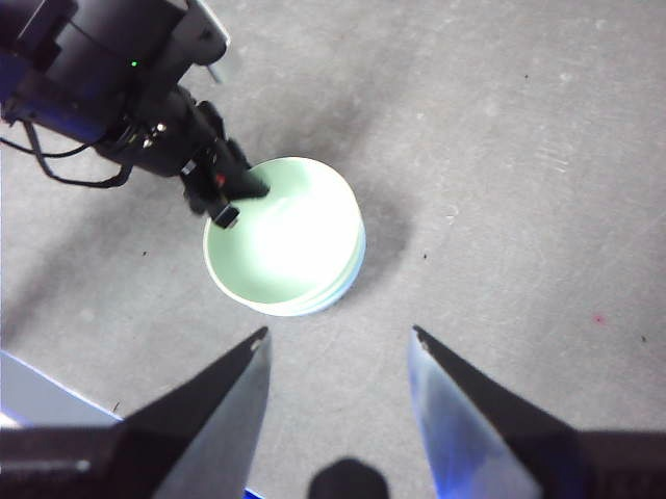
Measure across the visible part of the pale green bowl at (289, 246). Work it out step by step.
Actual size ≈ 13.6 cm
Edges: (233, 296), (338, 174)
Size in the image = √((338 - 233)² + (296 - 174)²) = 161 px
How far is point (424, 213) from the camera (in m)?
0.47
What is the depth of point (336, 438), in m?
0.41
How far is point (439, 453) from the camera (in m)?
0.10
